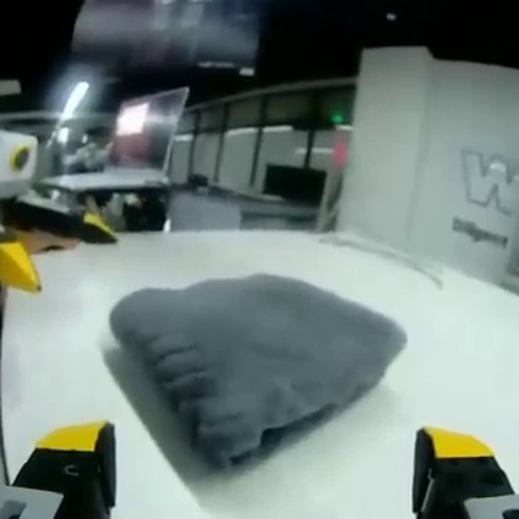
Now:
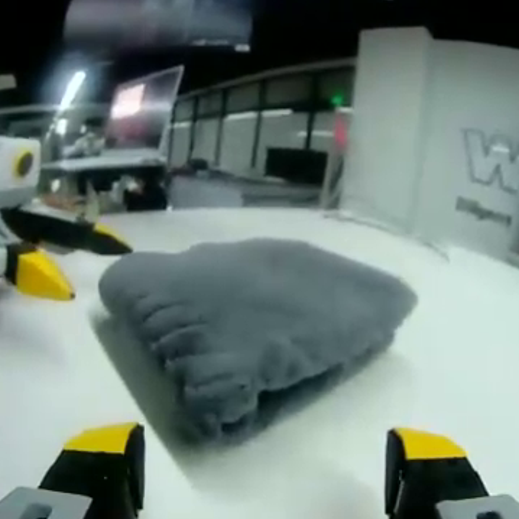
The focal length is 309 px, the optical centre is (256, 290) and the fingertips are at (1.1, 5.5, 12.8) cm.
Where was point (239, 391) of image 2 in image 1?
[246, 430]
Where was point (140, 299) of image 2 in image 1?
[154, 341]
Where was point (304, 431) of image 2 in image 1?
[301, 462]
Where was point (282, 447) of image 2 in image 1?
[282, 477]
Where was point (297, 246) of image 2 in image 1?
[295, 286]
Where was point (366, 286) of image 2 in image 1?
[359, 327]
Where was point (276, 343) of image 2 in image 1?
[279, 388]
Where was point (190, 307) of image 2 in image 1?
[199, 350]
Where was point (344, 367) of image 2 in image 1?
[338, 404]
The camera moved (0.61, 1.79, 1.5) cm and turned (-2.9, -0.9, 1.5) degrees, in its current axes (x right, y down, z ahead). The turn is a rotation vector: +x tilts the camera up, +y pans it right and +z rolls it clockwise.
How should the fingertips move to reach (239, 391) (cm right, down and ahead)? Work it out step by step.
Match in image 1: (246, 430)
Lens distortion: too large to triangulate
Depth ≈ 12.2 cm
Right of the camera = (x − centre x) × depth ÷ focal length = (239 − 256) × 12.2 ÷ 309 = -0.7 cm
Down from the camera = (y − centre y) × depth ÷ focal length = (391 − 290) × 12.2 ÷ 309 = 4.0 cm
From the fingertips = (right, down, depth) − fingertips = (-0.7, 4.0, 12.2) − (1.1, 5.5, 12.8) = (-1.8, -1.5, -0.6) cm
Between the fingers? maybe
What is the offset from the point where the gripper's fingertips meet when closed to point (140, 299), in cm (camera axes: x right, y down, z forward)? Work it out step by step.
Match in image 1: (154, 341)
Lens distortion: too large to triangulate
Depth ≈ 16.8 cm
Right of the camera ≈ -6.6 cm
Down from the camera ≈ 0.5 cm
From the fingertips = (right, down, depth) − fingertips = (-6.6, 0.5, 16.8) − (1.1, 5.5, 12.8) = (-7.7, -5.0, 4.0) cm
Between the fingers? no
